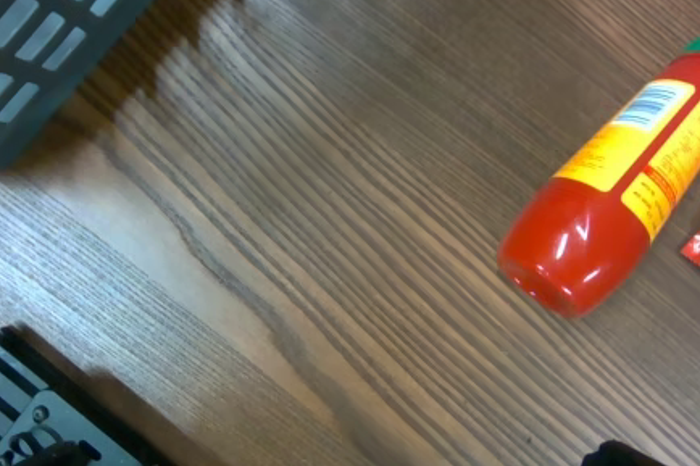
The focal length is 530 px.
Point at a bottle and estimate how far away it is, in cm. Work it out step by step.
Location: (584, 231)
Edges: (609, 121), (688, 185)
Span in the image = √((688 − 609)² + (185 − 121)²) = 102 px
Real span ≈ 5.0 cm
Distance = focal length × real span / span in the image = 530 × 5.0 / 102 = 26.0 cm
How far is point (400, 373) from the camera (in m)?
0.32
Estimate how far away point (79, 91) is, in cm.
31.3
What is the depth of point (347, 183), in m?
0.31
